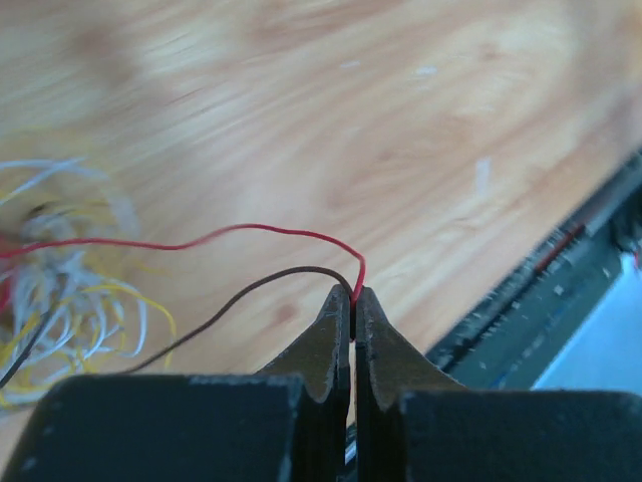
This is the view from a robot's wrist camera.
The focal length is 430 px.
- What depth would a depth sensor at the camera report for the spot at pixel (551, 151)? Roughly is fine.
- 42cm
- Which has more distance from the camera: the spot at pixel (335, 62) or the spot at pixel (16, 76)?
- The spot at pixel (335, 62)
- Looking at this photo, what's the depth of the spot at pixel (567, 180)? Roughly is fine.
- 45cm
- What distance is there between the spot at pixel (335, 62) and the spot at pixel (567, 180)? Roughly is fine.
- 32cm
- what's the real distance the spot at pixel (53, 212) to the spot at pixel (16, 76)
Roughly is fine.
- 6cm
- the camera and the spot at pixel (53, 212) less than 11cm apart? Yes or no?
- No
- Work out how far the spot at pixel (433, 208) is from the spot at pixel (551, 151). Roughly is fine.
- 18cm
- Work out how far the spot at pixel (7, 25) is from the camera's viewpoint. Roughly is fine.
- 18cm
